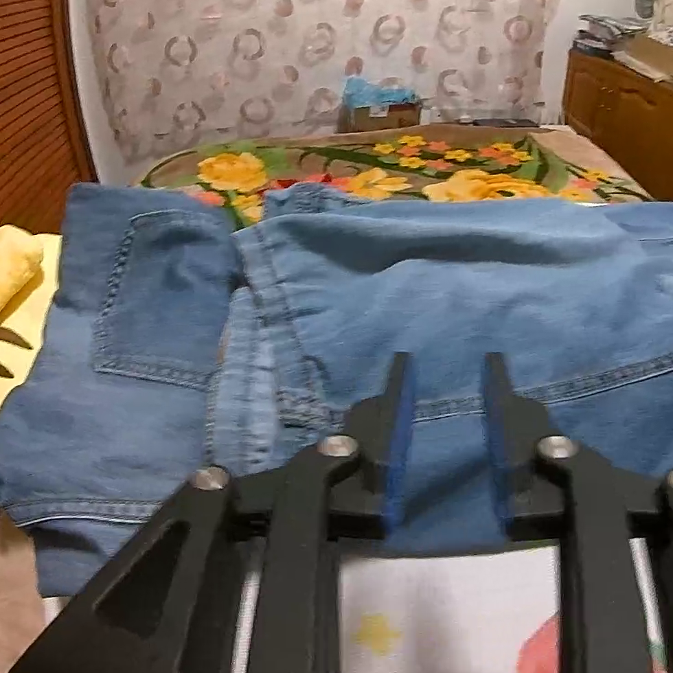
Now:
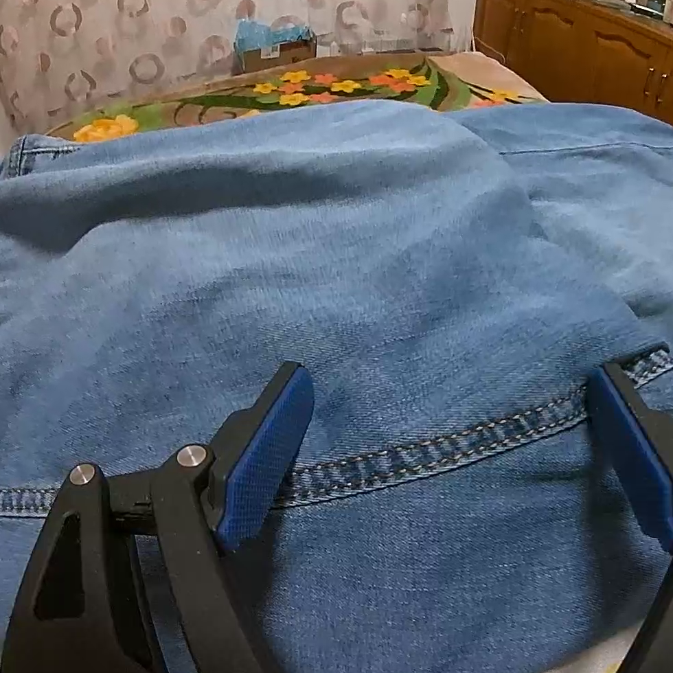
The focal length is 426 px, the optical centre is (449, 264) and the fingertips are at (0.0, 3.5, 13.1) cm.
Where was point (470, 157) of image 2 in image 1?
[624, 244]
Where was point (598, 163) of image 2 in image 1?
out of view
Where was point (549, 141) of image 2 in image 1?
[657, 232]
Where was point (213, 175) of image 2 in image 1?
[487, 241]
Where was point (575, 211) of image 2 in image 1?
out of view
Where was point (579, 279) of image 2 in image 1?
out of view
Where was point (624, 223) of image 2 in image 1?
out of view
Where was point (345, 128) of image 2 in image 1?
[548, 219]
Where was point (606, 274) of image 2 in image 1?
out of view
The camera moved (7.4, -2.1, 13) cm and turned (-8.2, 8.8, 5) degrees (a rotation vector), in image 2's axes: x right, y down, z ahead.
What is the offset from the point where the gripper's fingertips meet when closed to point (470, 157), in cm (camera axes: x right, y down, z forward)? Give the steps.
Match in image 1: (624, 244)
Lens distortion: too large to triangulate
Estimated depth ≈ 18.3 cm
Right of the camera = (x - centre x) * depth / focal length = (470 - 449) * 18.3 / 426 = 0.9 cm
Down from the camera = (y - centre y) * depth / focal length = (157 - 264) * 18.3 / 426 = -4.6 cm
From the fingertips = (right, down, depth) - fingertips = (0.9, -4.6, 18.3) - (0.0, 3.5, 13.1) = (0.9, -8.1, 5.2) cm
Between the fingers? no
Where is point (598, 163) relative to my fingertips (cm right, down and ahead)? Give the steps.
Match in image 1: out of view, so can't triangulate
Estimated depth ≈ 25.0 cm
Right of the camera ≈ 9.3 cm
Down from the camera ≈ -6.3 cm
From the fingertips = (right, down, depth) - fingertips = (9.3, -6.3, 25.0) - (0.0, 3.5, 13.1) = (9.3, -9.8, 11.9) cm
Between the fingers? no
